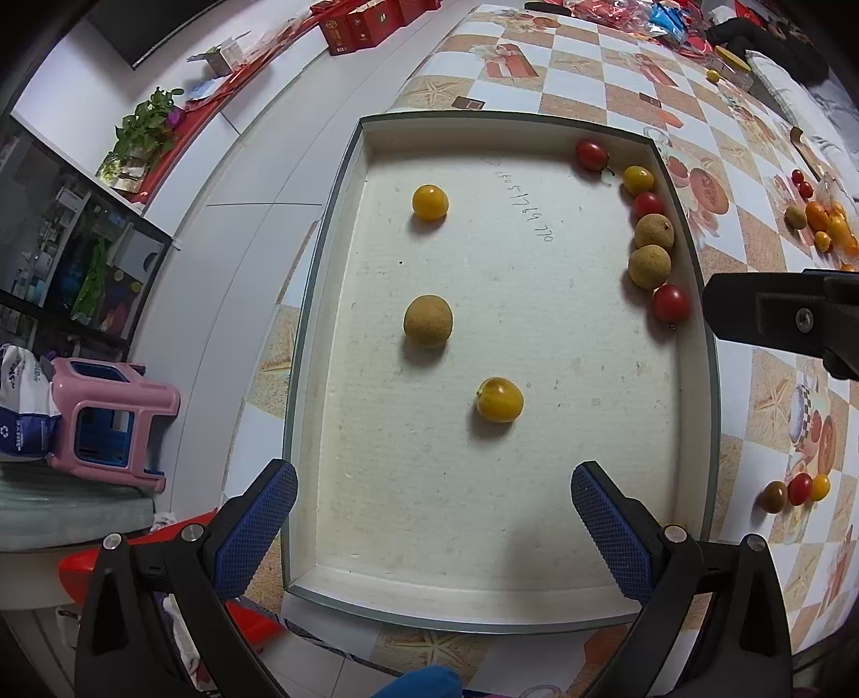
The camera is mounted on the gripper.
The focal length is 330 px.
Left/right direction to push the yellow tomato at 637,177 to the yellow fruit at 499,398: left.
The yellowish-brown fruit at 428,323 is offset from the yellow tomato at 637,177, in the camera's directions, by 14 cm to the left, 11 cm down and 1 cm back.
The way the yellow fruit at 499,398 must go, vertically in the frame, to land at the yellow tomato at 637,177 is up.
